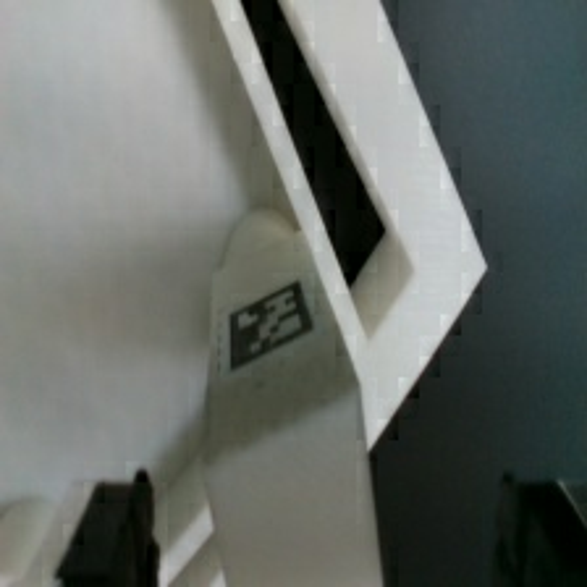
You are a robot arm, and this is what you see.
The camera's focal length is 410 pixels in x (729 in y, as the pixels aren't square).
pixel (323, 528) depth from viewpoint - 0.079 m
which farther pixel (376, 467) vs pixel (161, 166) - Pixel (376, 467)
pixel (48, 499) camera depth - 0.166 m
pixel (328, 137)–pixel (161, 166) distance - 0.062 m
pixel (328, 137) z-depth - 0.157 m
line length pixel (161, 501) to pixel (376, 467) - 0.094 m
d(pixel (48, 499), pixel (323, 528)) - 0.137 m
